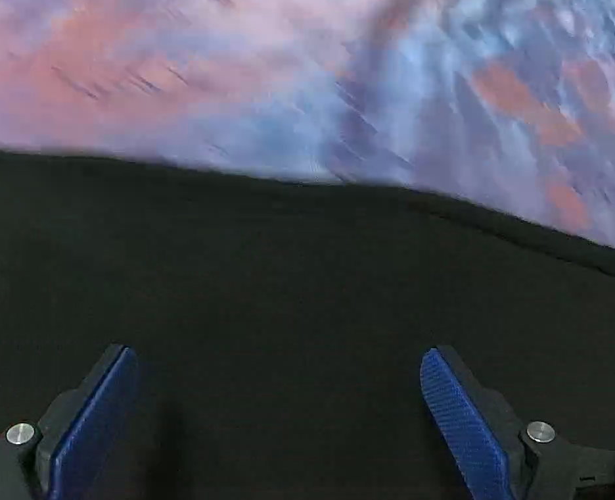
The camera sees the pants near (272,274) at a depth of 17 centimetres.
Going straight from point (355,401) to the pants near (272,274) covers 6 centimetres.
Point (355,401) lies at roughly 14 centimetres from the camera.
